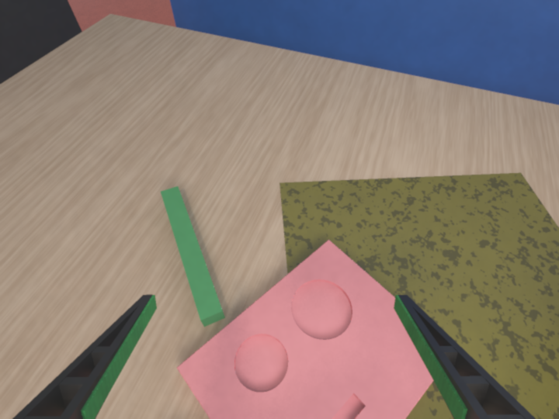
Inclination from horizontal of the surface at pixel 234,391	0°
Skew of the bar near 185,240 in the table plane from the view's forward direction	26°
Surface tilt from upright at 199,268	90°
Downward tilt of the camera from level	54°
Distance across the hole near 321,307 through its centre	0.04 m
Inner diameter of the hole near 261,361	0.03 m
